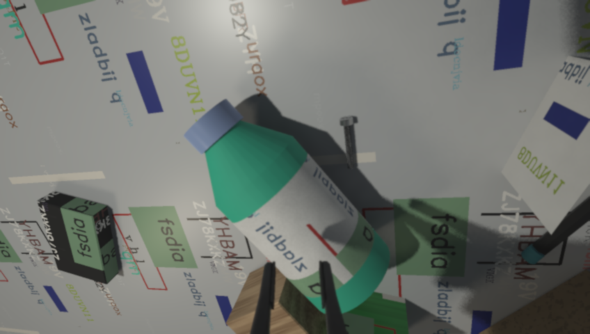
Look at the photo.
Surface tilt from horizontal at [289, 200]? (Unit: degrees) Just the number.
38
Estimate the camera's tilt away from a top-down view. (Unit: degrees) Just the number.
29
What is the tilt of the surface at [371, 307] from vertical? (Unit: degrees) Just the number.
0
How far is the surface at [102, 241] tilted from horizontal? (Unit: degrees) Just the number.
90
